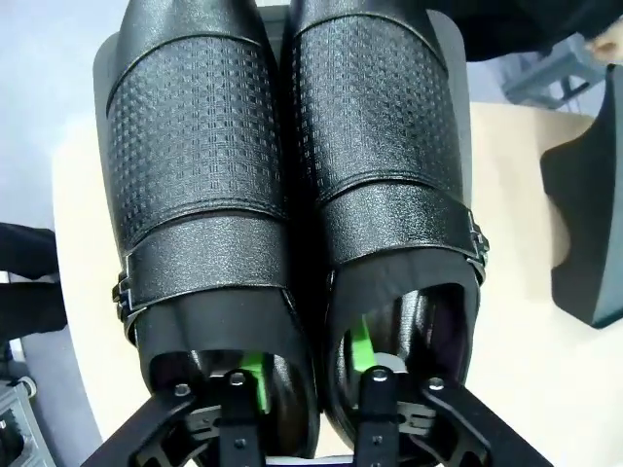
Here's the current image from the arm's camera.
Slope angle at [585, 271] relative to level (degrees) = 90 deg
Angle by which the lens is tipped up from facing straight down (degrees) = 7 deg
